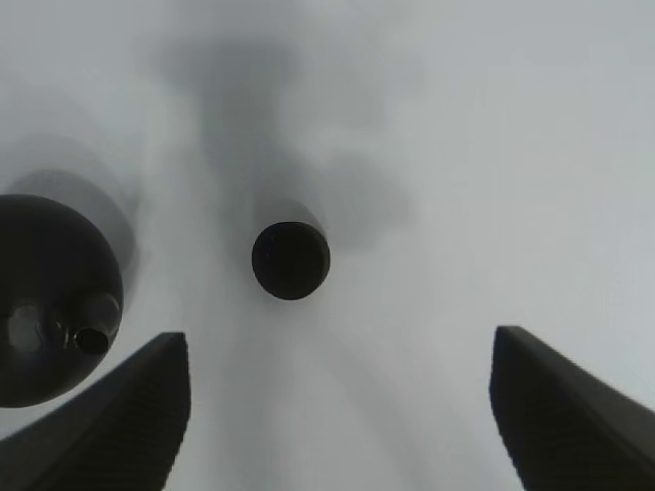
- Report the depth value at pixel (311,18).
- About 329 millimeters
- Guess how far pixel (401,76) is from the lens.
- About 318 millimeters
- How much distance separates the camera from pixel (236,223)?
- About 358 millimeters
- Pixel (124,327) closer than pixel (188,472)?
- No
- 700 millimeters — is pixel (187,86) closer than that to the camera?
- Yes
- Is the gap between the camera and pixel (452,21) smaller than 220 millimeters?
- No
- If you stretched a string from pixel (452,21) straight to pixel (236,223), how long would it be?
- About 190 millimeters
